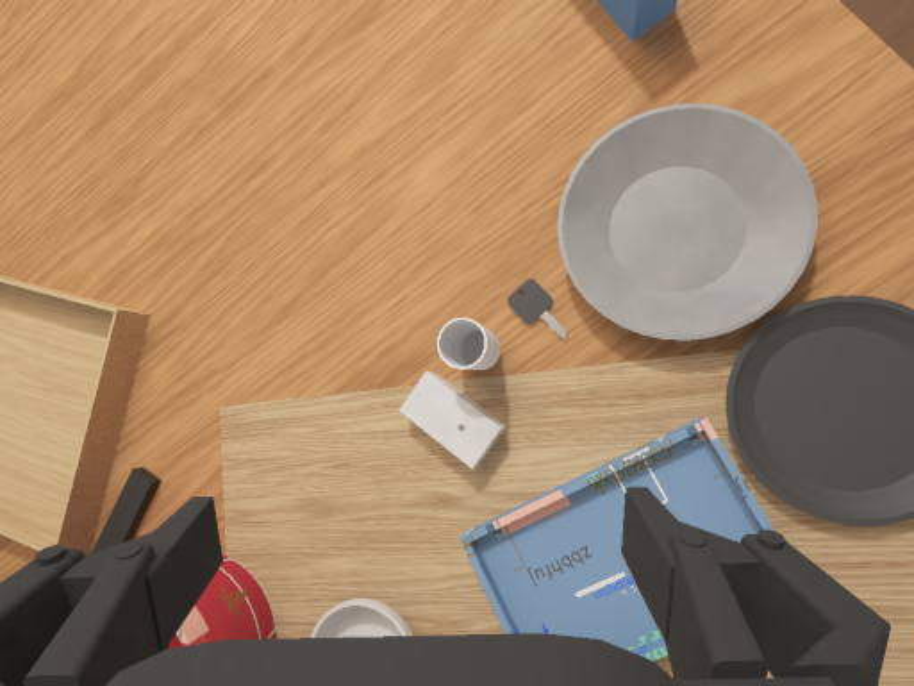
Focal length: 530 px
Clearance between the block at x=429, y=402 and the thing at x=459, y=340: 0.018 metres
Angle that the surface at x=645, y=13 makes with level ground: 90 degrees
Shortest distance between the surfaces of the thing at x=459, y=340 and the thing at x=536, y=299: 0.021 metres
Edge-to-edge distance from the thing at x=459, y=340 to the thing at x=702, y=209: 0.062 metres
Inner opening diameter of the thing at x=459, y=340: 0.029 metres
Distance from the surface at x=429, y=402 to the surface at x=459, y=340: 0.048 metres
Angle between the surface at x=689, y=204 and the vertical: 90 degrees
